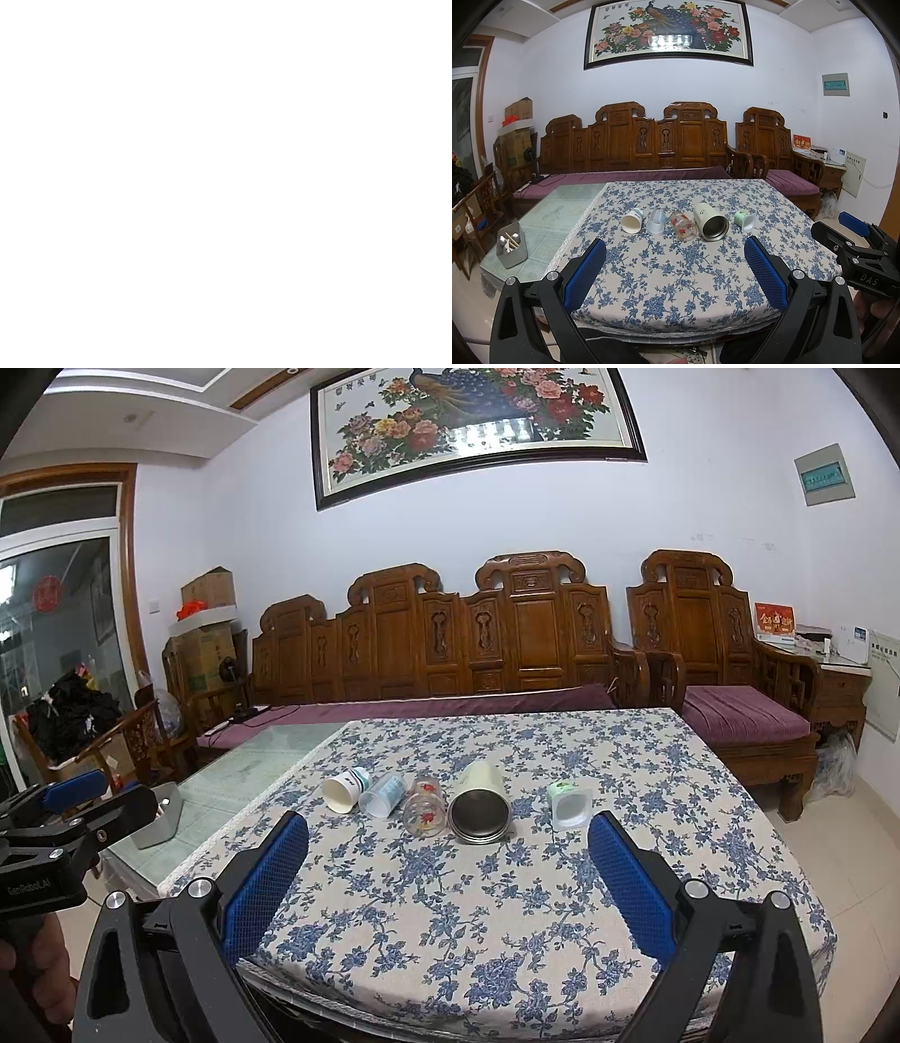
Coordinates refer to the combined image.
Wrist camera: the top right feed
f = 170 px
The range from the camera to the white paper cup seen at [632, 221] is 1.8 ft.
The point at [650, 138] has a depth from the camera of 5.2 ft.
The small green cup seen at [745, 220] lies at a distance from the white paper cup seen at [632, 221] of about 1.2 ft.
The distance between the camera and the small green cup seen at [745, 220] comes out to 1.8 ft.
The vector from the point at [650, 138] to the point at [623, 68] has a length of 2.7 ft.
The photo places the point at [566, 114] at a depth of 5.0 ft.
